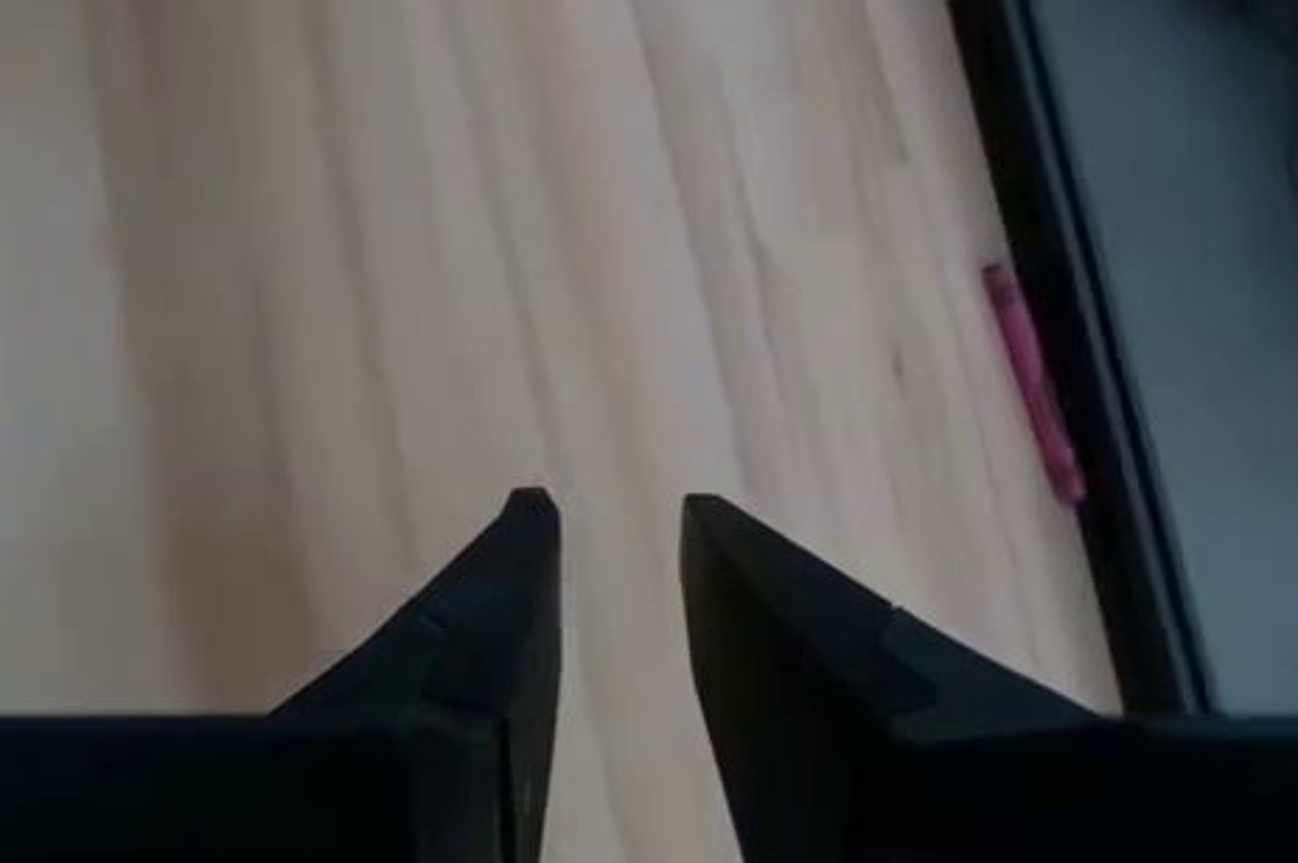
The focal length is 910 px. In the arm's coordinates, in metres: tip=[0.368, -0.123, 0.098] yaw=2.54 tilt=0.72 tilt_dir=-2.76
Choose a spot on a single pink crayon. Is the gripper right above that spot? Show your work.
Single pink crayon: at (1035, 385)
Going straight down, the gripper lands at: (386, 550)
Gap right in the picture ~ 0.215 m
Gap up in the picture ~ 0.056 m
Picture right, in the arm's axes = (cos(yaw), sin(yaw)) = (cos(2.54), sin(2.54)) = (-0.824, 0.566)
Picture up, in the arm's axes = (-sin(yaw), cos(yaw)) = (-0.566, -0.824)
Move = gap right * picture right + gap up * picture up = 0.215 * (-0.824, 0.566) + 0.056 * (-0.566, -0.824) = (-0.209, 0.076) m
New position = tip + move = (0.368, -0.123) + (-0.209, 0.076) = (0.159, -0.047) m
Length of the move = sqrt((-0.209)**2 + 0.076**2) = 0.222 m
Lined up (within 0.02 m)? 0.222 >= 0.02, so no
